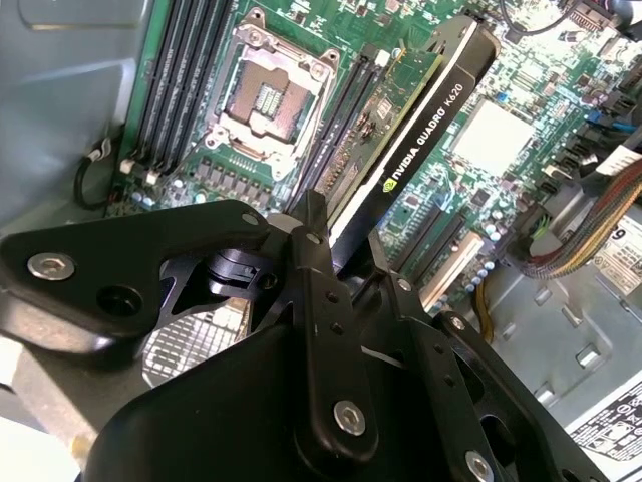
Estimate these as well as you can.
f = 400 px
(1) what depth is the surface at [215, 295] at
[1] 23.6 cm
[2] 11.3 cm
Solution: [2] 11.3 cm
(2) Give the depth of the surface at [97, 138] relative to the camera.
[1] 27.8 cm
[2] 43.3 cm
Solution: [1] 27.8 cm
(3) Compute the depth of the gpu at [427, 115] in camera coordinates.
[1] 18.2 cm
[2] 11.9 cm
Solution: [2] 11.9 cm
